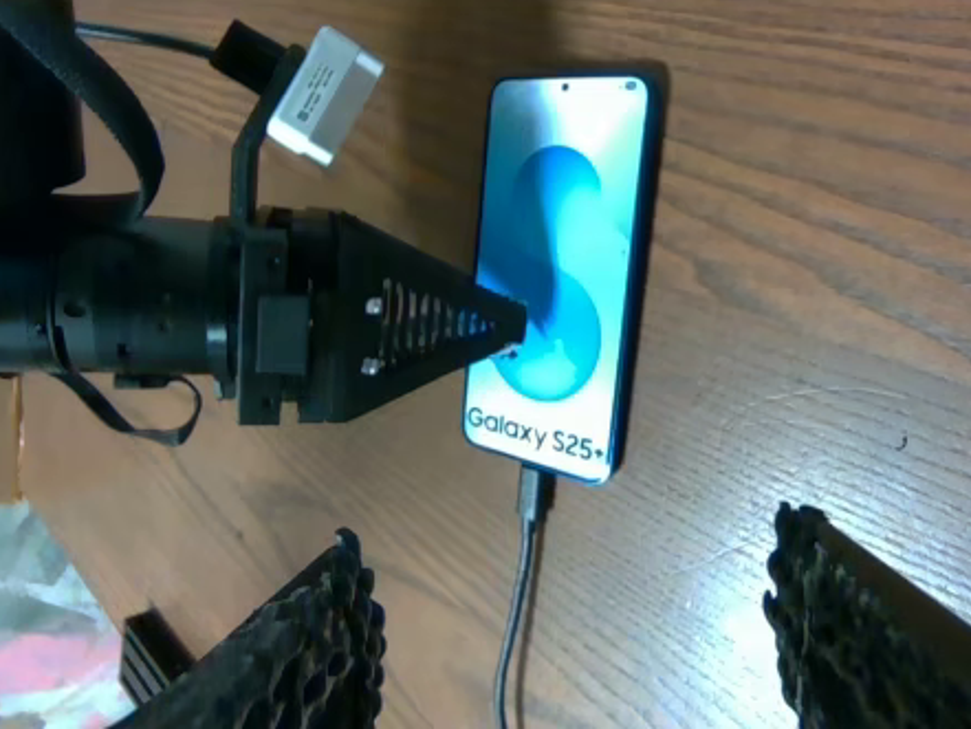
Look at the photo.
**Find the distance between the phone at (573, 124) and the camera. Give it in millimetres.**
278 mm

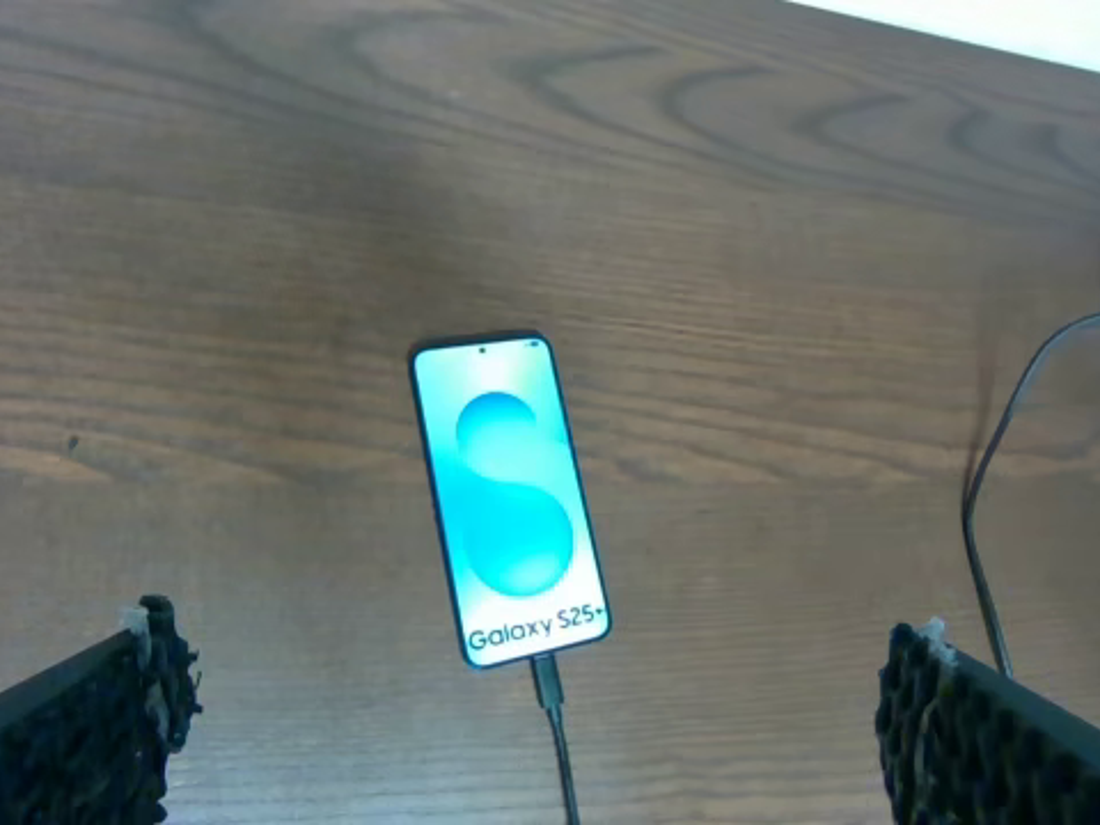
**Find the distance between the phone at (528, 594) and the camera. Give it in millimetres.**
357 mm

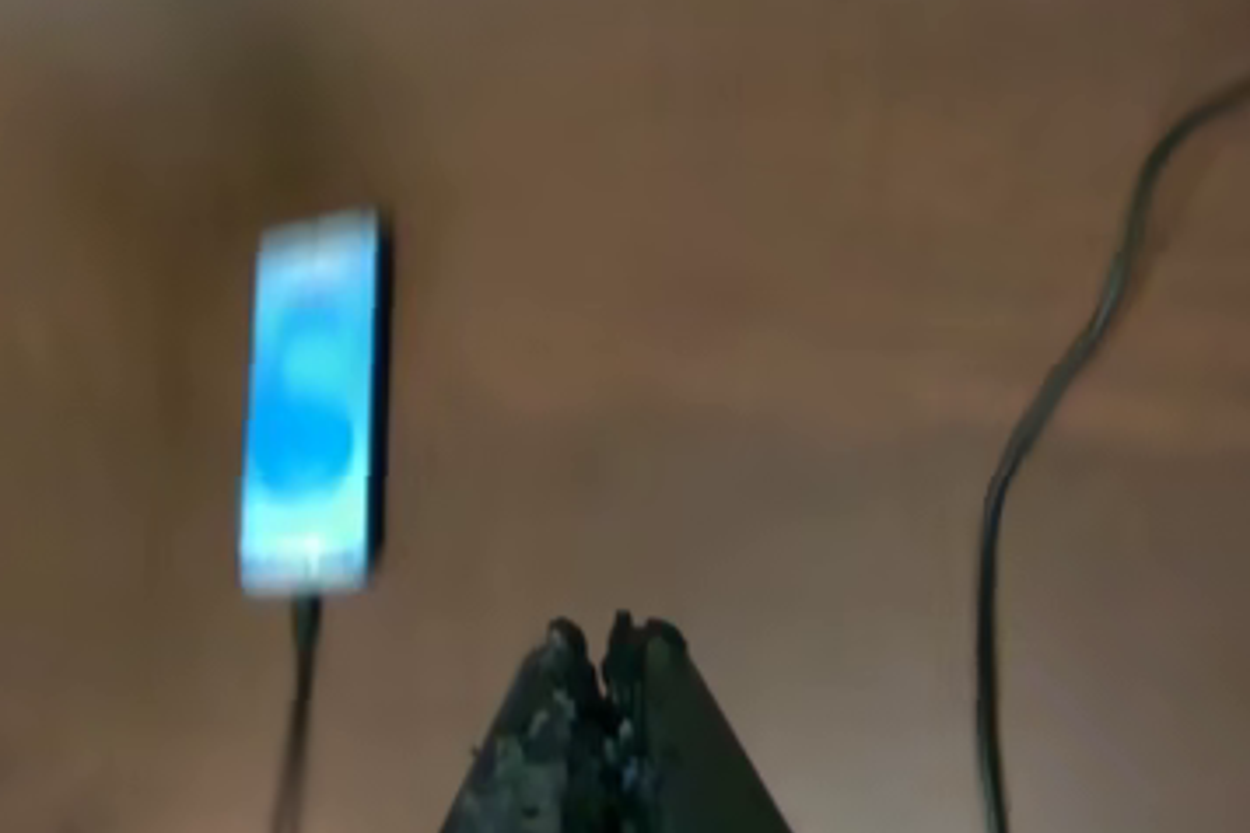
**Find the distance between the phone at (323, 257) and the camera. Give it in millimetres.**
524 mm

